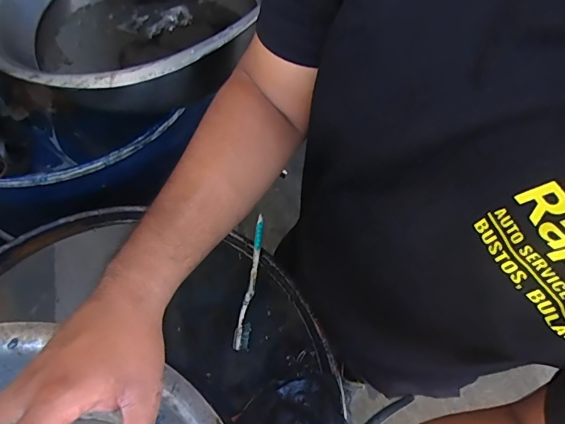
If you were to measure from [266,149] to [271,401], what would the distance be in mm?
317

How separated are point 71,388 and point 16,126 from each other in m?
0.566

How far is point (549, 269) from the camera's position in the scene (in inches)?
7.91

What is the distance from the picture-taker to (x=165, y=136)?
666mm

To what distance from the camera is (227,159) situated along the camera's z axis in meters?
0.344

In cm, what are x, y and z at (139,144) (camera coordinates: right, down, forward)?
(-22.6, -10.6, 63.2)

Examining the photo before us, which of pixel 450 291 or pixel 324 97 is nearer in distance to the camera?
pixel 450 291

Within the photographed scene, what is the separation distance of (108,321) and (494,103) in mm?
267

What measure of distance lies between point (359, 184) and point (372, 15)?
0.129m

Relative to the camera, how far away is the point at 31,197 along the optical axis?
611 millimetres

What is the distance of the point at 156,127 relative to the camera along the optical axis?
639 mm

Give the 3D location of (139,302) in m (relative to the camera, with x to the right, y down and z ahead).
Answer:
(-0.103, 0.066, 0.288)

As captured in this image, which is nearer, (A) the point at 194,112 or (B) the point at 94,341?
(B) the point at 94,341

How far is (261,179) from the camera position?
14.80 inches

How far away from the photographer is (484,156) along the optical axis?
21.3 cm

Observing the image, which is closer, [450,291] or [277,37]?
[450,291]

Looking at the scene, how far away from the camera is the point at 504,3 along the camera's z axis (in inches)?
7.22

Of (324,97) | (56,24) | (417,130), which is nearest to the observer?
(417,130)

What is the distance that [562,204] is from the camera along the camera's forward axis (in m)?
0.188

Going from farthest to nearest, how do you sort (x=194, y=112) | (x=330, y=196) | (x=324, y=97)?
1. (x=194, y=112)
2. (x=330, y=196)
3. (x=324, y=97)

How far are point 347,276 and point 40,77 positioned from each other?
445mm

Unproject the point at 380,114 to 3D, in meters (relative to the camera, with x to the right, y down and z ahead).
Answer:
(0.064, -0.064, 0.262)

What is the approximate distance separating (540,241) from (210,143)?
257mm
